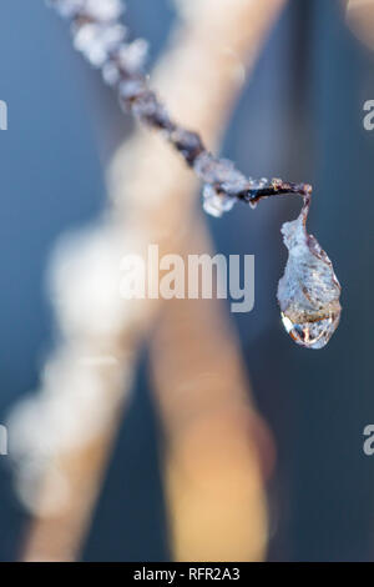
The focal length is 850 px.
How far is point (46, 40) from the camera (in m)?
0.097
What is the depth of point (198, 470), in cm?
10.2
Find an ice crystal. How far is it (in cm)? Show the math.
Location: (308, 287)
Opposite edges: (303, 207), (316, 347)
Apparent span = √((316 - 303)² + (347 - 207)²) = 141 px
Physical span ≈ 1.5 cm
Depth = focal length · physical span / apparent span = 850 · 1.5 / 141 = 9.0 cm
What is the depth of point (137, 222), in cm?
9.9
